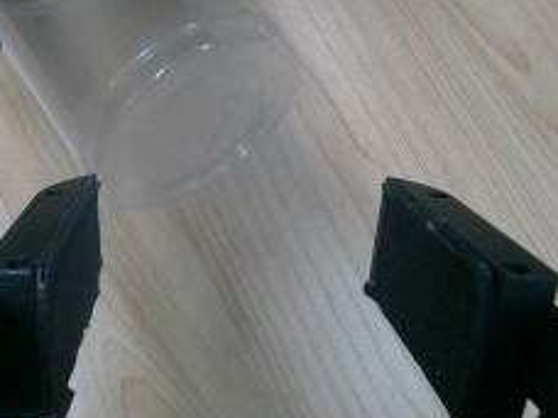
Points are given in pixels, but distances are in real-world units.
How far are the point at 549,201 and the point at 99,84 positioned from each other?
0.730 ft

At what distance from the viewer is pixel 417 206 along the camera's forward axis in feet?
0.316

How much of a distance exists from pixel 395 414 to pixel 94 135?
173 millimetres

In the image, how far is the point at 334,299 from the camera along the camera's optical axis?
22.0cm

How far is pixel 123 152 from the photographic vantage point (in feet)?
0.330

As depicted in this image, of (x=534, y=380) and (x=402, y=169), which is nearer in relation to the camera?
(x=534, y=380)

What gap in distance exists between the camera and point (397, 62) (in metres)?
0.246

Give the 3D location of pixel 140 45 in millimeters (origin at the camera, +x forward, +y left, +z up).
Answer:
(96, 26, 31)

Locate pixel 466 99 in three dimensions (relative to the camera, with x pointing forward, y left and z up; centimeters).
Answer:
(25.4, -8.2, 5.0)

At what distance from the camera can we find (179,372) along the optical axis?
196mm

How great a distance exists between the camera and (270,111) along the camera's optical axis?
0.400 ft

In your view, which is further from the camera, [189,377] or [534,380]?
[189,377]

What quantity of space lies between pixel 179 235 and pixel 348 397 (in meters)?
0.091

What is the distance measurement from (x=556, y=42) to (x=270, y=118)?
8.20 inches

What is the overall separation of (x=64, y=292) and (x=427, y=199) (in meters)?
0.063

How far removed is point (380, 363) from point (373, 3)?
155 mm

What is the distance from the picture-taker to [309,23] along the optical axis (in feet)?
0.771

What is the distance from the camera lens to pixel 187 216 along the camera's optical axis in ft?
0.673

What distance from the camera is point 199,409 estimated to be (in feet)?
0.645

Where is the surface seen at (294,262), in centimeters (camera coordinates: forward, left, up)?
(21.7, -0.5, -2.1)

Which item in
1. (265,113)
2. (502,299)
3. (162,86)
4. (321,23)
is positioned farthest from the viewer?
(321,23)

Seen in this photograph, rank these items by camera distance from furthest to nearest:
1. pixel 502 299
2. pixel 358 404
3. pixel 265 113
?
pixel 358 404
pixel 265 113
pixel 502 299

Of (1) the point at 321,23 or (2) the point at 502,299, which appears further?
(1) the point at 321,23
